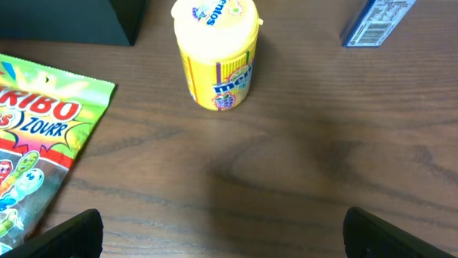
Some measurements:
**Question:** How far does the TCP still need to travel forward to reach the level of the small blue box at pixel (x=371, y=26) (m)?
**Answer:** 0.177 meters.

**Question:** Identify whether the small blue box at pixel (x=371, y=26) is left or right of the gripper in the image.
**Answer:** Right.

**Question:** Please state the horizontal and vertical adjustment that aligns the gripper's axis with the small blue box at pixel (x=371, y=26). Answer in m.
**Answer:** Right by 0.139 meters, up by 0.070 meters.

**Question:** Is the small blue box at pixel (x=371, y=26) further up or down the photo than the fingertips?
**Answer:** Up.

